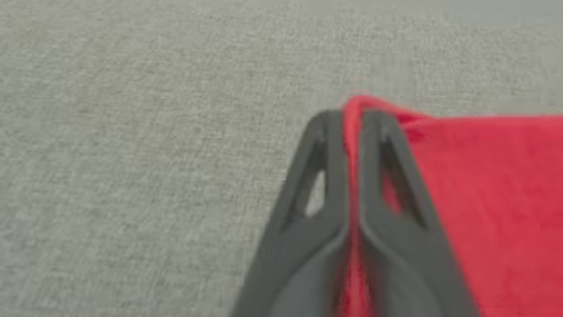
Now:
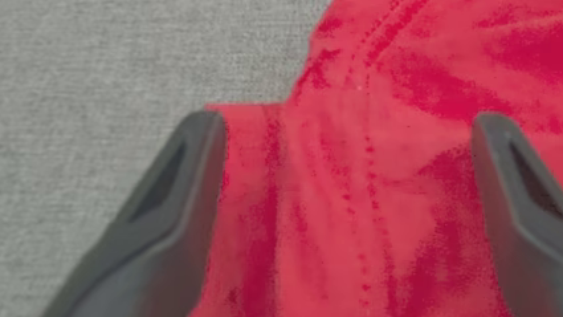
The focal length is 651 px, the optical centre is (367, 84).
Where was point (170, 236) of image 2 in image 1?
on the gripper
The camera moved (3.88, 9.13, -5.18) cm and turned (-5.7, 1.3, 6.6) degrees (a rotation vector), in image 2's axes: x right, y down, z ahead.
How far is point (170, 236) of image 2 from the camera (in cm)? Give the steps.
In image 1: it moves with the camera, so can't triangulate
Estimated depth ≈ 7.8 cm
